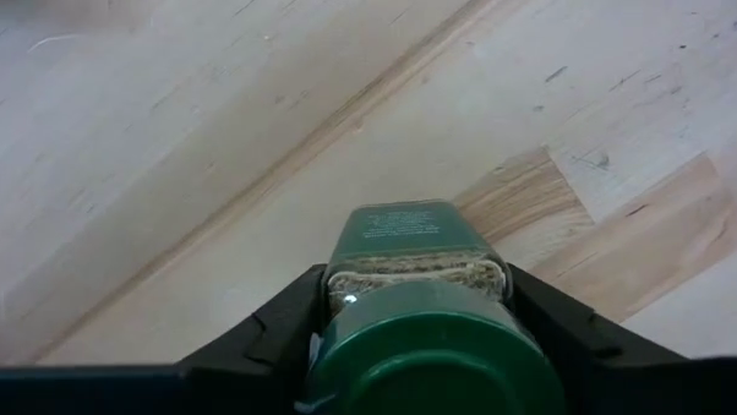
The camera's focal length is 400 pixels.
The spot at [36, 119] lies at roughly 16.2 centimetres from the camera.
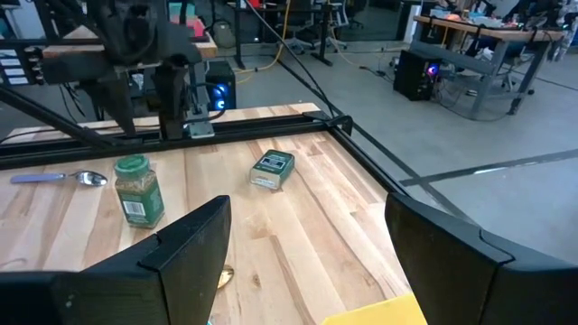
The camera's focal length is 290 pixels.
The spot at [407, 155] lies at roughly 238.4 centimetres from the camera.
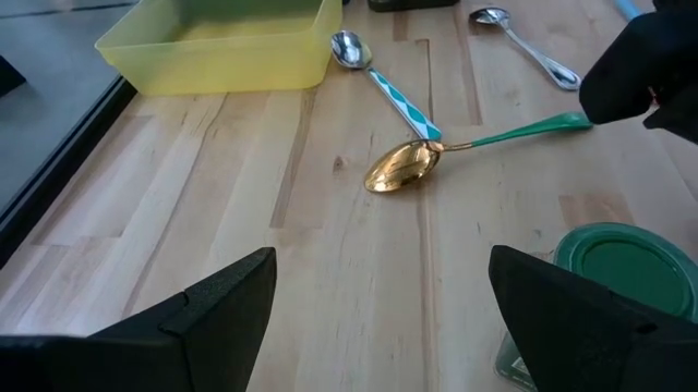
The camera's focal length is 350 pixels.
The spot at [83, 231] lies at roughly 30.7 centimetres from the camera.
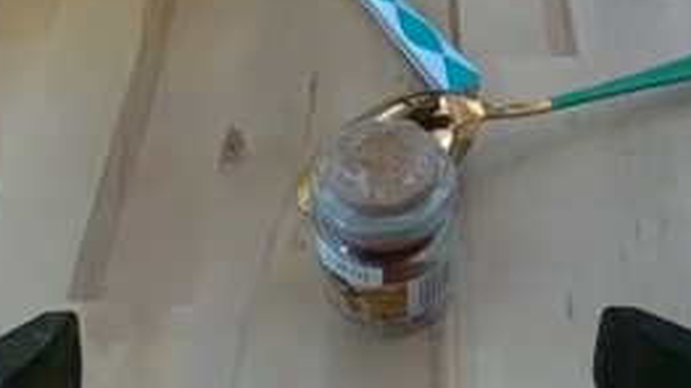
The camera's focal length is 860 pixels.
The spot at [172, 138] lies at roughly 31.8 centimetres from the camera.
